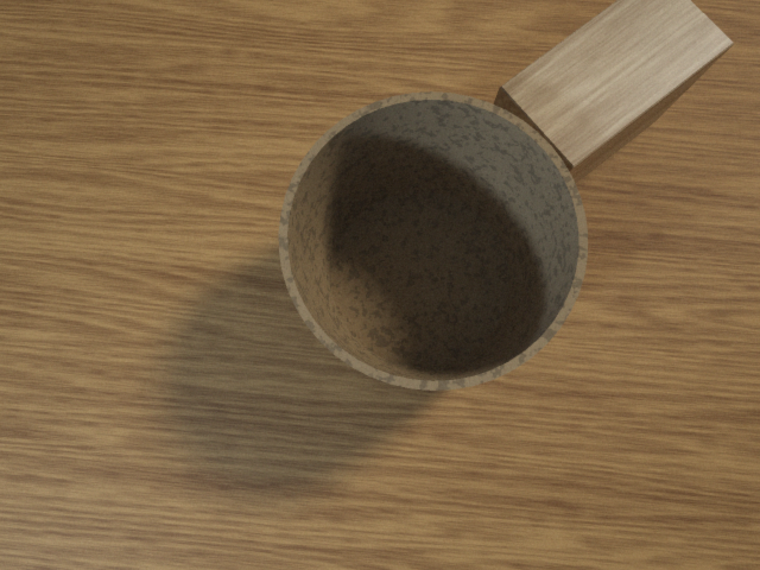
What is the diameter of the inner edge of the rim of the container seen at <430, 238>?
0.115 metres.
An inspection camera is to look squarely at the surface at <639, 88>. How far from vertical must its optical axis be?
0 degrees.
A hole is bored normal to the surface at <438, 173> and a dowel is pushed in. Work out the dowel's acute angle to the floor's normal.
81 degrees.
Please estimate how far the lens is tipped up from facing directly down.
11 degrees.
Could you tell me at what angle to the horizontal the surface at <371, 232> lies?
0 degrees.
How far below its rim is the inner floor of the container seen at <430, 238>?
0.086 metres.
